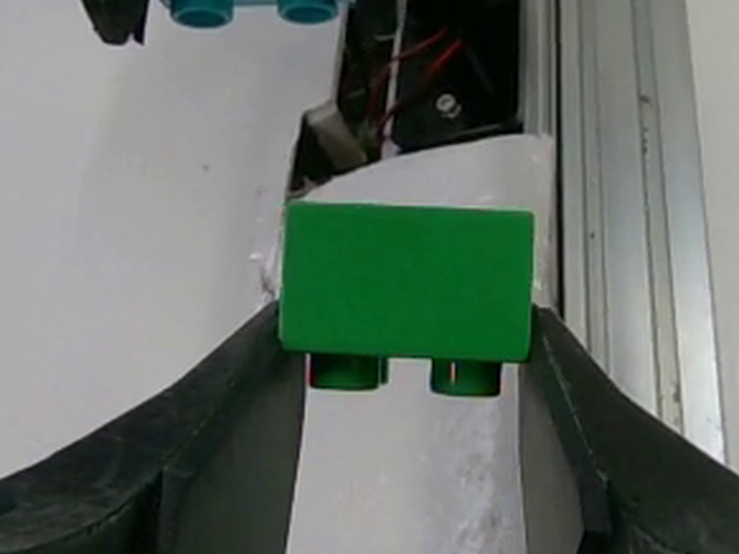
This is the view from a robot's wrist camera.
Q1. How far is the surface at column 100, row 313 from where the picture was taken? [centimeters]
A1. 55.7

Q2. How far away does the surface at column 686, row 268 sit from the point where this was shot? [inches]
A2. 16.3

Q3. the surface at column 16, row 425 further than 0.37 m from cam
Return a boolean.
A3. True

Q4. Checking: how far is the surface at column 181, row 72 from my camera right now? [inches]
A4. 24.8

